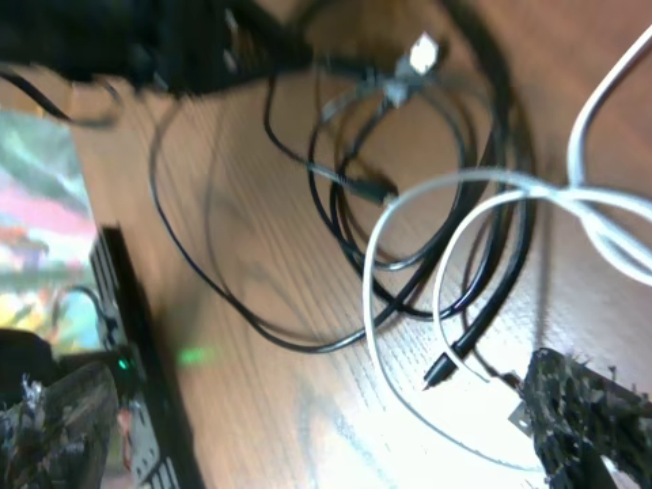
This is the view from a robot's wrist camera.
(1) Of the spot at pixel (203, 450) and the spot at pixel (515, 275), which has the smaller depth?
Solution: spot at pixel (515, 275)
(2) What is the depth value of the spot at pixel (133, 251)? In metres, please. Digits only.
Solution: 0.514
(3) Between the spot at pixel (435, 265) and the spot at pixel (295, 368), which is further from where the shot was taken?
Solution: spot at pixel (295, 368)
(4) How far is the spot at pixel (203, 450) away from the spot at pixel (427, 435)? In metres, please. Digits only.
Solution: 0.239
